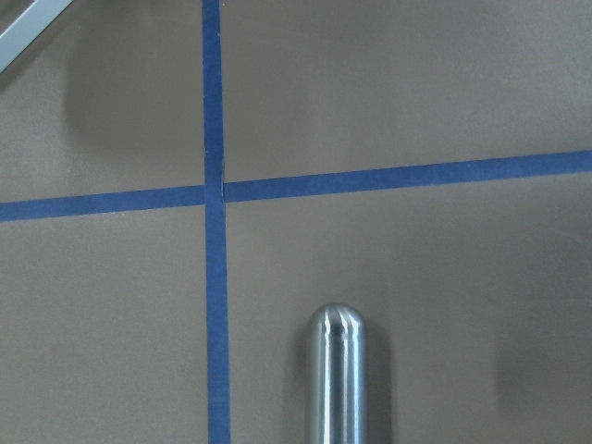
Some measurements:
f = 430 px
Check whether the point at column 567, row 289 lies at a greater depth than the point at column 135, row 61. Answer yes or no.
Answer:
no
